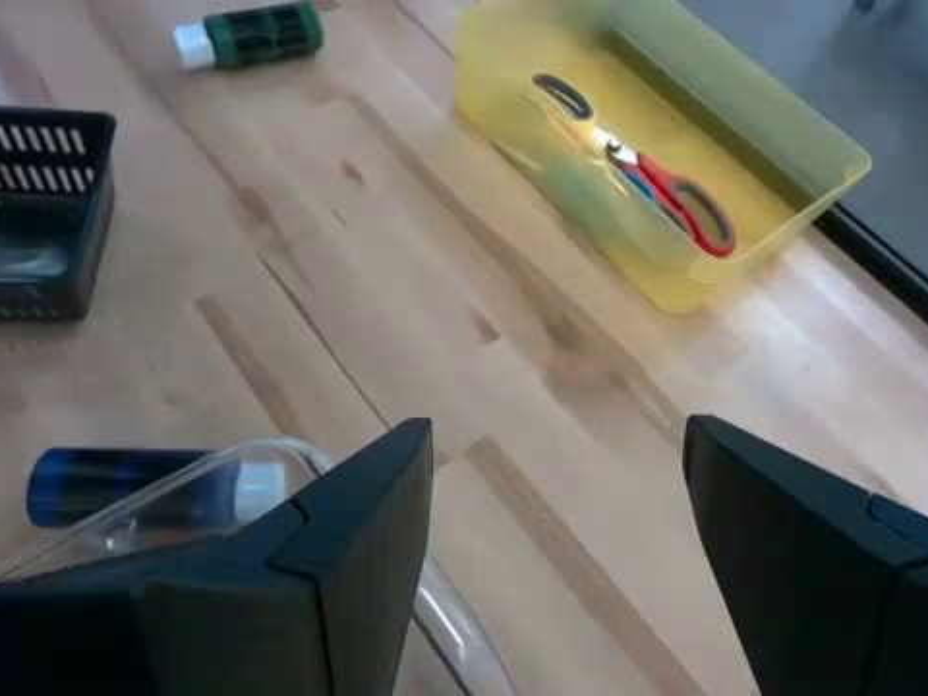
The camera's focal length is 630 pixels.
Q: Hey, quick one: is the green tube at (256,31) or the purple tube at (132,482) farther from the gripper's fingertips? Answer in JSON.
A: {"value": "green tube"}
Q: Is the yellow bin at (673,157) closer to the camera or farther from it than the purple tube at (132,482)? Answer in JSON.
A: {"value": "farther"}
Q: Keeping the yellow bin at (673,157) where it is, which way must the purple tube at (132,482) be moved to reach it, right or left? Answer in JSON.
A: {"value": "right"}
